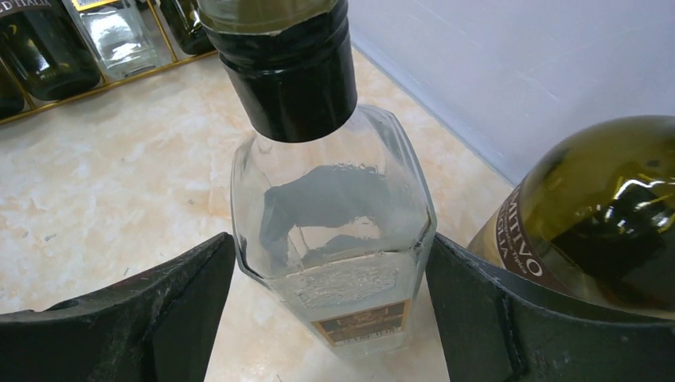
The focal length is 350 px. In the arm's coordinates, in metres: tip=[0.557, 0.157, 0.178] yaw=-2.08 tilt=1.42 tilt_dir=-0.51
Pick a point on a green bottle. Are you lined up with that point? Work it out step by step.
Green bottle: pixel (605, 200)
Going straight down, the gripper lands at: (328, 240)
Offset right in the picture ≈ 0.090 m
Offset up in the picture ≈ -0.006 m (measured in the arm's xy plane; from this camera angle, the point appears above the landing spot)
Picture right, in the arm's axes = (cos(yaw), sin(yaw)) = (cos(-2.08), sin(-2.08)) = (-0.487, -0.873)
Picture up, in the arm's axes = (-sin(yaw), cos(yaw)) = (0.873, -0.487)
Move = offset right * picture right + offset up * picture up = 0.090 * (-0.487, -0.873) + (-0.006) * (0.873, -0.487) = (-0.049, -0.076) m
New position = tip + move = (0.557, 0.157) + (-0.049, -0.076) = (0.508, 0.081) m
Length of the move = sqrt((-0.049)^2 + (-0.076)^2) = 0.090 m
Lined up (within 0.02 m)? 0.090 >= 0.02, so no
